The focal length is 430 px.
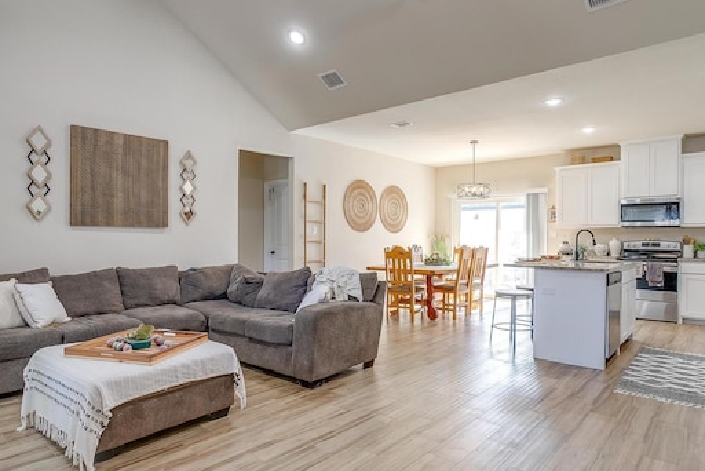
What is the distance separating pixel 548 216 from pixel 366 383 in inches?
229

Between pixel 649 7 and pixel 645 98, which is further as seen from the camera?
pixel 645 98

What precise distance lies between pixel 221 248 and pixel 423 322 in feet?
9.77

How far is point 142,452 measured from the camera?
2.42m

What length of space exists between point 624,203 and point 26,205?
7.70 metres

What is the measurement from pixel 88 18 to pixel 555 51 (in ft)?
15.0

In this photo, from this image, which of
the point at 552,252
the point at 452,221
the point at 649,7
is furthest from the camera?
the point at 452,221

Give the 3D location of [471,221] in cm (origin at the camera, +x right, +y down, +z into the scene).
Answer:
(252, -30, 925)

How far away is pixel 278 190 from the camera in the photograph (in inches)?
300

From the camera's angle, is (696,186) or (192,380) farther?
(696,186)

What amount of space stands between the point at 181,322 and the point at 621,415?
3.70 m

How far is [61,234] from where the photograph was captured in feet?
13.9

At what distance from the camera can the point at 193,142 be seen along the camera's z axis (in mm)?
5333

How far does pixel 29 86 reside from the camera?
4.04 metres

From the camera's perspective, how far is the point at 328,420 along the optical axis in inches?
114

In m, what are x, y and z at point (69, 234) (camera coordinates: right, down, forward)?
(-2.87, -0.01, 4.31)

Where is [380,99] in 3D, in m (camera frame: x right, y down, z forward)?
(0.33, -1.62, 5.19)

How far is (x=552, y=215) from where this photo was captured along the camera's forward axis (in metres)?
7.95

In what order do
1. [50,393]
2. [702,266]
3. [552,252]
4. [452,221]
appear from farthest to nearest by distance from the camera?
1. [452,221]
2. [552,252]
3. [702,266]
4. [50,393]

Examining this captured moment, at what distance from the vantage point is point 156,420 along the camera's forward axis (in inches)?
99.5

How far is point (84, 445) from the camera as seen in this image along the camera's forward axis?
2.17 meters

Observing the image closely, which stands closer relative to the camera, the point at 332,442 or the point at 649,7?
the point at 332,442

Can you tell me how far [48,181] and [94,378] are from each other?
2765 millimetres
